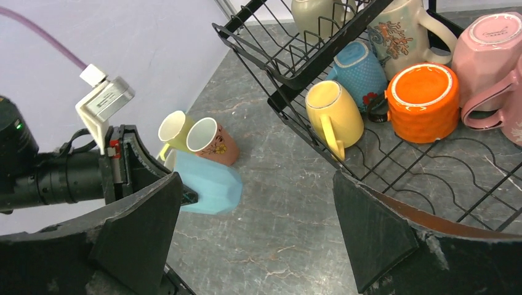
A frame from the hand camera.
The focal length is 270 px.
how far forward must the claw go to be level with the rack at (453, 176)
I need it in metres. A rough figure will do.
about 0.12 m

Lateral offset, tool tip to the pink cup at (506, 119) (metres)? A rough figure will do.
0.31 m to the right

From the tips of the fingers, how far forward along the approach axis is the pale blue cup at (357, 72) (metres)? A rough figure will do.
about 0.27 m

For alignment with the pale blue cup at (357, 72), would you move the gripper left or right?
right

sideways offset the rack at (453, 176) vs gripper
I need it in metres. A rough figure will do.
0.27 m to the right

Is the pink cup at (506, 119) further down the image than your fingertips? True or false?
false

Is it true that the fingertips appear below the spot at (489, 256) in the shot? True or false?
false

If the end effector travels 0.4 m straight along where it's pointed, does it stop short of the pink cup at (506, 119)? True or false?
false

